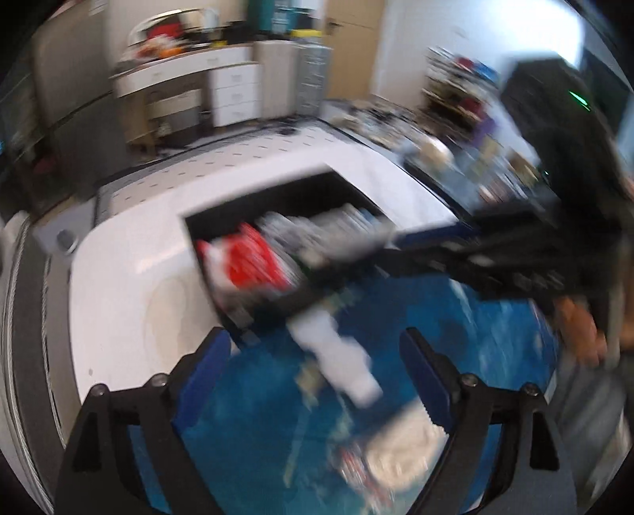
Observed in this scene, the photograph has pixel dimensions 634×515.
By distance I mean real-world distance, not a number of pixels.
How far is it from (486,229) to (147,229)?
0.36 metres

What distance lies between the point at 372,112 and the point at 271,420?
7.901 ft

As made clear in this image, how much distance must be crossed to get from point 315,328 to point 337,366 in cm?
3.6

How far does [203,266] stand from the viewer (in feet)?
0.55

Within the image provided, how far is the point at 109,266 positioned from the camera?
0.22 m

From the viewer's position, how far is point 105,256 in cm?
23.1

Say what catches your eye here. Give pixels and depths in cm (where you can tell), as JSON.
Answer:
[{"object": "black box", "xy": [329, 186], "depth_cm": 24.5}, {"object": "white coiled cable", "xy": [317, 234]}, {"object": "blue mat", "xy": [277, 415], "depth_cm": 16.4}, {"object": "white table", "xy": [126, 301], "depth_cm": 20.3}]

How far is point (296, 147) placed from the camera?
1.46 meters

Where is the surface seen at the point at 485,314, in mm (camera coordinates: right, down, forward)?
(208, 63, 237)

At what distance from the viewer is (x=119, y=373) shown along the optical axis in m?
0.16

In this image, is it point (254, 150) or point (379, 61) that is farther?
point (379, 61)

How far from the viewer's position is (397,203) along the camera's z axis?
342 mm

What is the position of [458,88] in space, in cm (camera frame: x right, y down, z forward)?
(128.1, -154.7, 145.4)

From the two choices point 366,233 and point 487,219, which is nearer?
point 487,219

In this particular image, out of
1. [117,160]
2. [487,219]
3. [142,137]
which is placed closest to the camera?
[487,219]

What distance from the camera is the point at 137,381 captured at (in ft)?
0.52

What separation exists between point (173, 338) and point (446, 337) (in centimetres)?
26.9

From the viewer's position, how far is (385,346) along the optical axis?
8.24 inches
